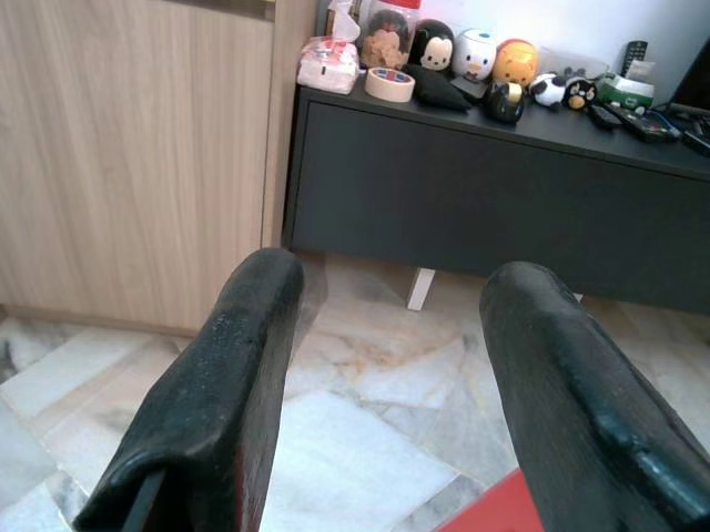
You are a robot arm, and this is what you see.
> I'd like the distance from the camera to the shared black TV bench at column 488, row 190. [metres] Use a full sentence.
The range from the camera to the shared black TV bench at column 488, row 190 is 0.884 m.
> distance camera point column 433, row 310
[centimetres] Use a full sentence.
In camera coordinates, point column 433, row 310 has a depth of 121.2 cm.
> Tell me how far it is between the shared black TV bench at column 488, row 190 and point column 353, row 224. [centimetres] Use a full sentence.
The distance of the shared black TV bench at column 488, row 190 from point column 353, row 224 is about 27.7 cm.
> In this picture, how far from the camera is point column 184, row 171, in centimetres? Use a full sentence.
The camera sees point column 184, row 171 at a depth of 68.1 cm.
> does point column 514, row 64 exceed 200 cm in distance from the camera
Nope.
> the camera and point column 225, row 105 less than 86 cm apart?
Yep.
